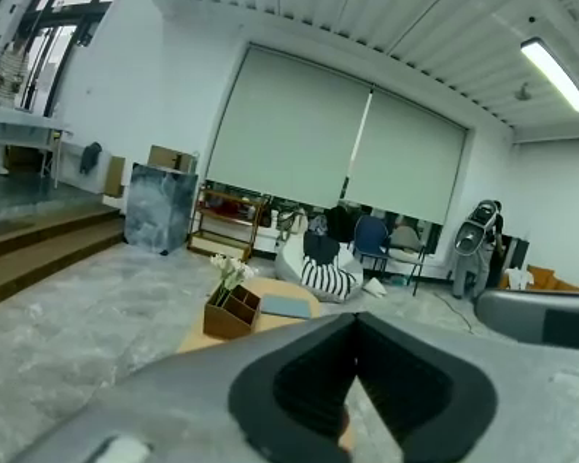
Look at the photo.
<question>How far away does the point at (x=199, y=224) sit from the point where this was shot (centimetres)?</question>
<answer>About 251.0 centimetres</answer>
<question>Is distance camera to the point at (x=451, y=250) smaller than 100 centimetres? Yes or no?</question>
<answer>No</answer>
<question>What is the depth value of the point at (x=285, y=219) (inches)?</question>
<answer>About 98.8 inches</answer>
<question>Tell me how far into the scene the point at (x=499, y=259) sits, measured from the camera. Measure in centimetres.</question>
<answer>About 199.2 centimetres</answer>
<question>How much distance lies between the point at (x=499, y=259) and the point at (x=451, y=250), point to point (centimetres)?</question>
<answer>About 70.1 centimetres</answer>
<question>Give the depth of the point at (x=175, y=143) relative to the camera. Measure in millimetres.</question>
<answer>About 2323 millimetres</answer>
